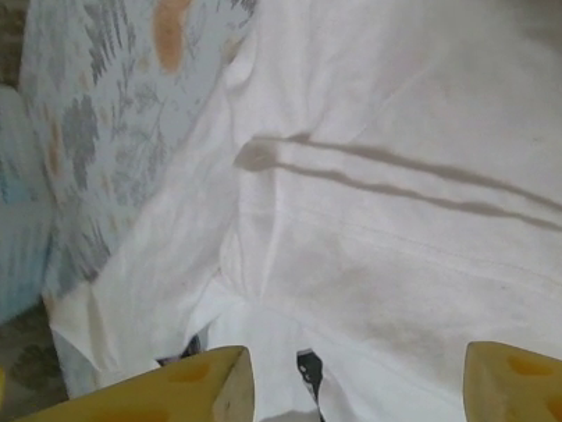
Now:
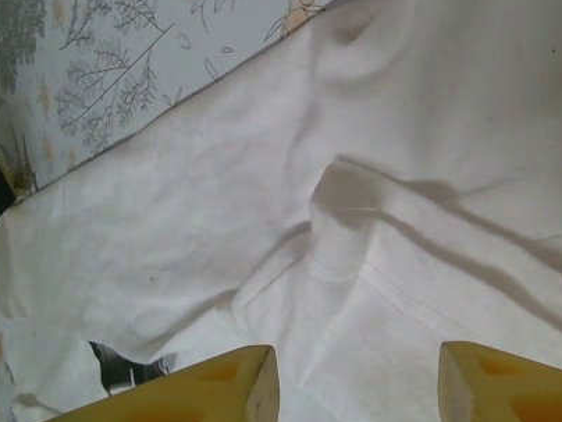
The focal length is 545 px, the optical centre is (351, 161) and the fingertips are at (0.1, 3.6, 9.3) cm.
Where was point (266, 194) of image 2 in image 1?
[230, 184]
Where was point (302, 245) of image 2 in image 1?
[236, 199]
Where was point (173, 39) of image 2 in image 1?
[169, 106]
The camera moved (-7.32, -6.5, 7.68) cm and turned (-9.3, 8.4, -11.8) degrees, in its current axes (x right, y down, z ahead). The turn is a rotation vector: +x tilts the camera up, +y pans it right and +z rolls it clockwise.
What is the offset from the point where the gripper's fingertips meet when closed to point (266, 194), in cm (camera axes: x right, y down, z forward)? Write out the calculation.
Match in image 1: (230, 184)
Lens distortion: small
Corrected for the turn = (230, 184) rotated by (9.3, -8.4, 11.8) degrees = (148, 59)
Disparity in y = 59 - 194 = -135 px
Pixels from centre = 59 - 161 = -102 px
Depth = (focal length · move down - pixels from centre · move ahead) / disparity = (545 · (-6.5) - (-102) · 7.68) / (-135) = (-3542.5 - (-783.36)) / (-135) = -2759.14 / (-135) = 20.4 cm
Right of the camera = (x - centre x) · depth / focal length = (266 - 351) · 20.4 / 545 = -3.2 cm
Down from the camera = (y - centre y) · depth / focal length = (194 - 161) · 20.4 / 545 = 1.2 cm
From the fingertips = (right, down, depth) - fingertips = (-3.2, 1.2, 20.4) - (0.1, 3.6, 9.3) = (-3.3, -2.4, 11.1) cm
If I closed now, would that point be between the fingertips? no
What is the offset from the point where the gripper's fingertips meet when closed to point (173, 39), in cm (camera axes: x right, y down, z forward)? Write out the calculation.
Match in image 1: (169, 106)
Lens distortion: small
Corrected for the turn = (169, 106) rotated by (9.3, -8.4, 11.8) degrees = (93, -41)
Disparity in x = 93 - 173 = -80 px
Pixels from centre = 93 - 351 = -258 px
Depth = (focal length · move right - pixels from centre · move ahead) / disparity = (545 · (-7.32) - (-258) · 7.68) / (-80) = (-3989.4 - (-1981.44)) / (-80) = -2007.96 / (-80) = 25.1 cm
Right of the camera = (x - centre x) · depth / focal length = (173 - 351) · 25.1 / 545 = -8.2 cm
Down from the camera = (y - centre y) · depth / focal length = (39 - 161) · 25.1 / 545 = -5.6 cm
From the fingertips = (right, down, depth) - fingertips = (-8.2, -5.6, 25.1) - (0.1, 3.6, 9.3) = (-8.3, -9.2, 15.8) cm
If I closed now, would that point be between the fingertips? no
